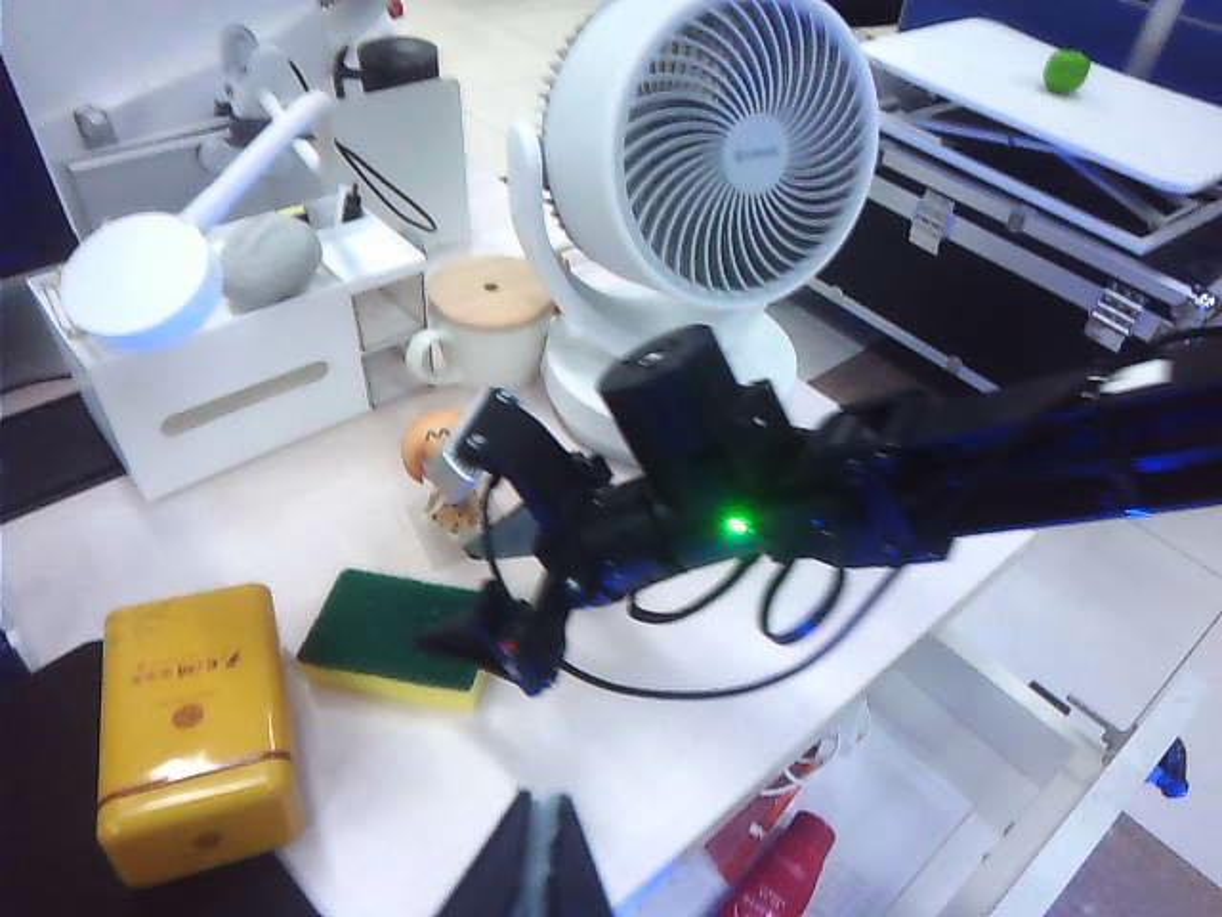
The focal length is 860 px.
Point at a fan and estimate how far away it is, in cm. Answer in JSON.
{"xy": [707, 148], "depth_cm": 52.3}
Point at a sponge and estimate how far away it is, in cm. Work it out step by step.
Location: (358, 648)
Endpoints: (385, 695), (406, 579)
Size in the image = √((406 − 385)² + (695 − 579)²) = 118 px
Actual size ≈ 7.2 cm
Depth = focal length × actual size / size in the image = 860 × 7.2 / 118 = 52.5 cm
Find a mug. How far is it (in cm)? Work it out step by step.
Location: (489, 306)
Endpoints: (428, 322), (548, 322)
Size in the image = 548 − 428 = 120 px
Actual size ≈ 9.4 cm
Depth = focal length × actual size / size in the image = 860 × 9.4 / 120 = 67.4 cm
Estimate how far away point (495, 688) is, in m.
0.526
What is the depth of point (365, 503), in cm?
62.9
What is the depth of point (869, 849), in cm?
63.6
